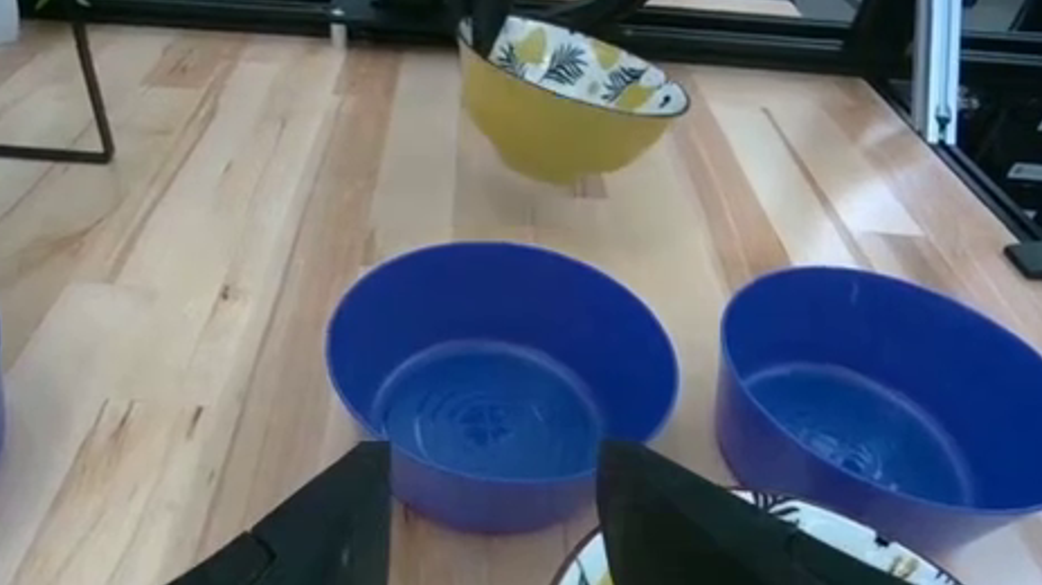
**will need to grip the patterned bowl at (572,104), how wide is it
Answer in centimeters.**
10.7cm

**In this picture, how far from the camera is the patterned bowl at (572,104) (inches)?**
13.7in

